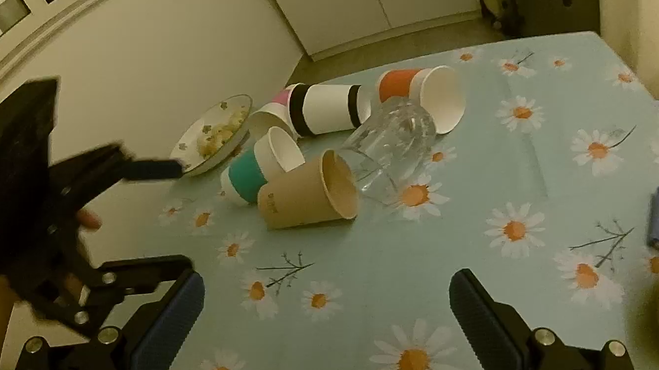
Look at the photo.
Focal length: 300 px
Prompt: How far does the brown kraft paper cup seen at (317, 190) extend at its longest in cm? Answer in JSON.
Response: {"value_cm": 9.9}

Prompt: Which has the lower depth value, the brown kraft paper cup seen at (317, 190) or the teal-banded white cup seen at (273, 154)? Answer in JSON.
Response: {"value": "brown kraft paper cup"}

Prompt: Quick one: is the brown kraft paper cup seen at (317, 190) under 8 cm wide? Answer in JSON.
Response: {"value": true}

